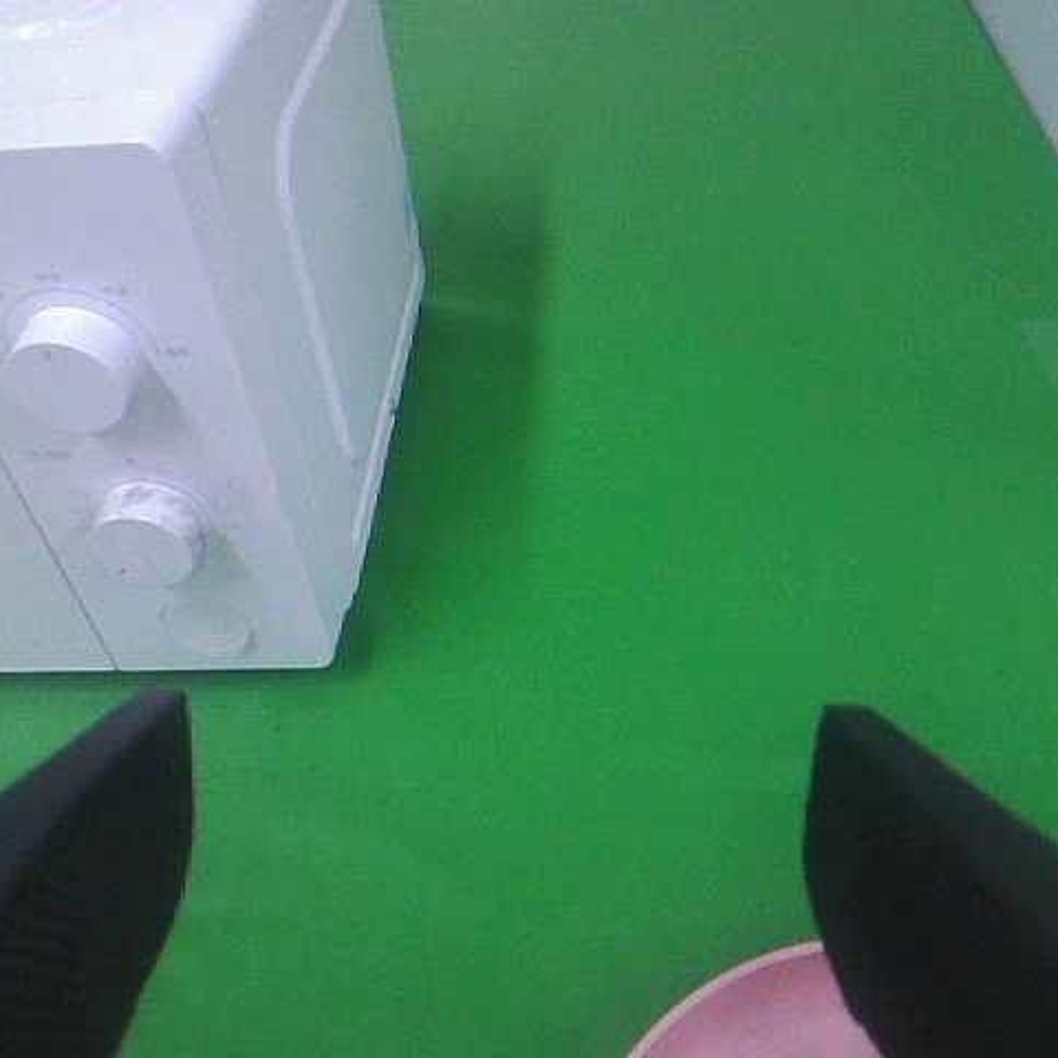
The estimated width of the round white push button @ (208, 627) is 3.2 centimetres.
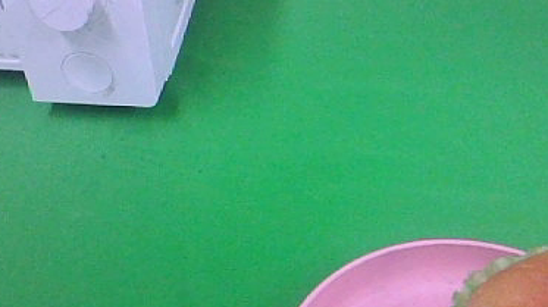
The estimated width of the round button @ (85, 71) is 3.4 centimetres.
